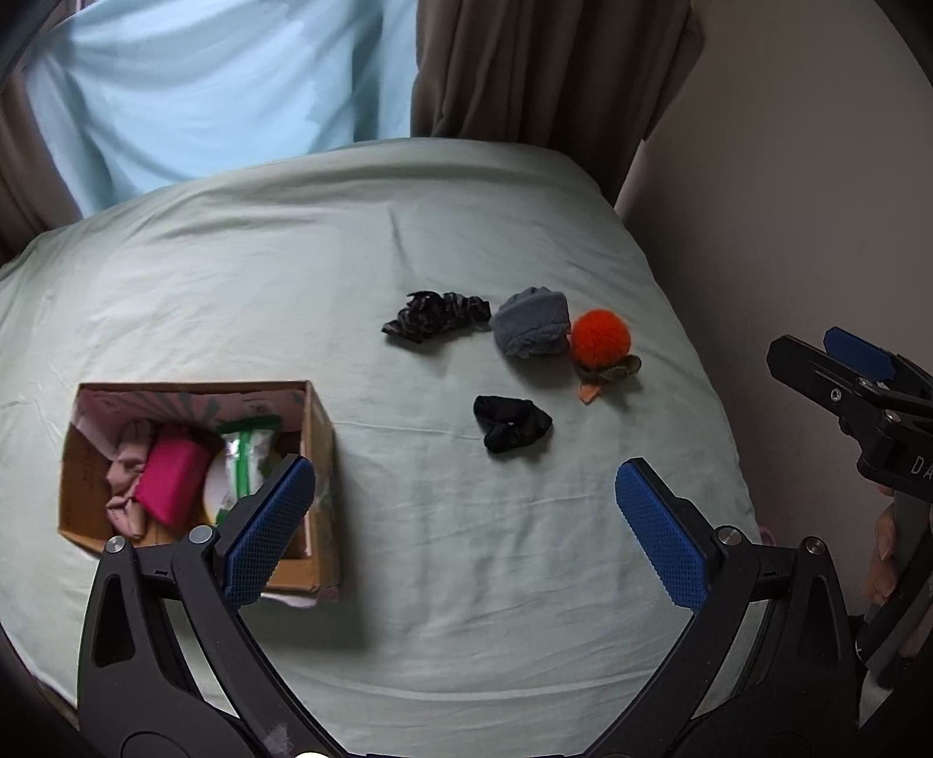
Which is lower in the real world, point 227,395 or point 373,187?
point 373,187
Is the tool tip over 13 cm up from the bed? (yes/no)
yes
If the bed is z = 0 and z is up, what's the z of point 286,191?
2.6 cm
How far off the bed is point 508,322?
4.2 cm
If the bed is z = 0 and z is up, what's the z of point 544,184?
1.7 cm
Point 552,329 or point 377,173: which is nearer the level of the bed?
point 377,173
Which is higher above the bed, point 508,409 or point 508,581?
point 508,409
